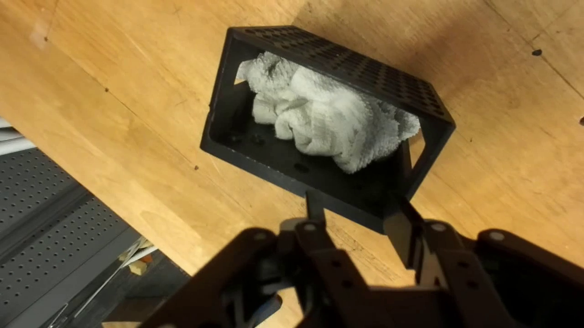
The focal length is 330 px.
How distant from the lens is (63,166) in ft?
1.484

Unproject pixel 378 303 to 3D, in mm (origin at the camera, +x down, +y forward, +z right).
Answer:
(32, 79, 20)

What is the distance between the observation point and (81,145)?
0.429 m

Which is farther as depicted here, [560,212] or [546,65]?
[560,212]

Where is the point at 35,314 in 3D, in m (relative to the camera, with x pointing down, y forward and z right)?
(0.364, 0.818, -0.629)

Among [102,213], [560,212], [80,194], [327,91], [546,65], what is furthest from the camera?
[102,213]

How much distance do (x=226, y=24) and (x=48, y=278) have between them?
0.915 meters

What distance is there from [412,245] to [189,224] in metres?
0.353

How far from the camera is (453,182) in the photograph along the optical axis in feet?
1.049

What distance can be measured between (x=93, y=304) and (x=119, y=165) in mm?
2000

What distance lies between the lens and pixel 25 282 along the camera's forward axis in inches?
33.01

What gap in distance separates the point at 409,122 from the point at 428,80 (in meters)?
0.063

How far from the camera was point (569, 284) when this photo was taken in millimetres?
94

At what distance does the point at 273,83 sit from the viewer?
0.233 m

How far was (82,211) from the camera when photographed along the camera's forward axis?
104.6cm

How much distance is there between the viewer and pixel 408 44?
285mm

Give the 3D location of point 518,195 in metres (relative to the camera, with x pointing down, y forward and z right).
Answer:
(0.028, 0.309, 0.207)

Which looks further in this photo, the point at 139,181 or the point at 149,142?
the point at 139,181

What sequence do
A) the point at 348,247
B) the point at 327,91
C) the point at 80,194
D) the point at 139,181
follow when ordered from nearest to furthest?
the point at 327,91
the point at 348,247
the point at 139,181
the point at 80,194

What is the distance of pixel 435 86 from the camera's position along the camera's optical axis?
11.47 inches

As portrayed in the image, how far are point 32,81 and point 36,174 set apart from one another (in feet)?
2.380

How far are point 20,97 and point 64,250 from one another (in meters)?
0.684

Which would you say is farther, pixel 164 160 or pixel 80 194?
pixel 80 194
